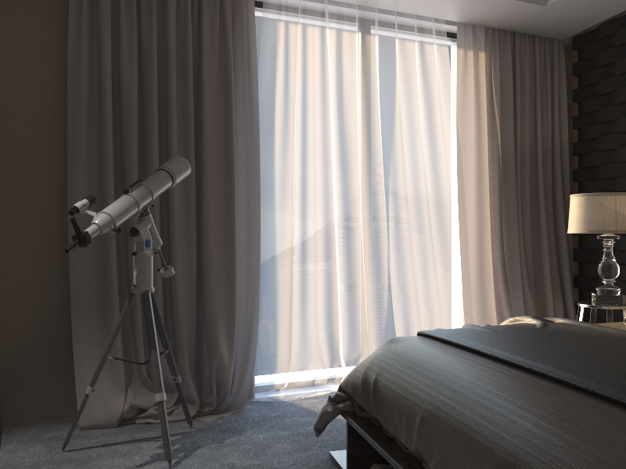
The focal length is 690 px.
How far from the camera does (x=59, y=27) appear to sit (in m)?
3.90

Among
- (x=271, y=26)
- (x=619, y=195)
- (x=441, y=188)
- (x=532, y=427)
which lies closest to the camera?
(x=532, y=427)

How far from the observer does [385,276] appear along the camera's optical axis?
452 centimetres

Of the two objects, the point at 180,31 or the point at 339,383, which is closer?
the point at 180,31

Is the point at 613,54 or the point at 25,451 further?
the point at 613,54

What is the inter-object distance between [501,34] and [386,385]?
3.31m

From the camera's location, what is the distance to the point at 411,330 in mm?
4630

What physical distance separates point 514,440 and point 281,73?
3142 mm

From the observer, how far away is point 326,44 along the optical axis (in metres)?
4.36

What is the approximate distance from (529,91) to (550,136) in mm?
379

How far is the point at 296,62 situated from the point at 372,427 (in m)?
2.48

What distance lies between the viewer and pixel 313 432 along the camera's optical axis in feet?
11.6

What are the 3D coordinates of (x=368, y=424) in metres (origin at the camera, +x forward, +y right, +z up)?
(2.70, 0.22, -0.74)

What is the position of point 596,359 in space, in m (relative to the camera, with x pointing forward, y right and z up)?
(1.98, 0.85, -0.38)

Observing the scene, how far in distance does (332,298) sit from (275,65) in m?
1.49

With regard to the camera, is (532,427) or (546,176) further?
(546,176)

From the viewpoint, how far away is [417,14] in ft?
15.1

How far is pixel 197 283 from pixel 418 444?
2.22 m

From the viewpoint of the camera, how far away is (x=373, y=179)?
452 cm

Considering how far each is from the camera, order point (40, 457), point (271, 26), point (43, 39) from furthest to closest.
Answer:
1. point (271, 26)
2. point (43, 39)
3. point (40, 457)

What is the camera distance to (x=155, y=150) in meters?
3.91

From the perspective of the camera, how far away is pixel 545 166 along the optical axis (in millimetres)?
5027

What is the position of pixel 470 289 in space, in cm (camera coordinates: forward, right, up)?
(480, 112, -39)
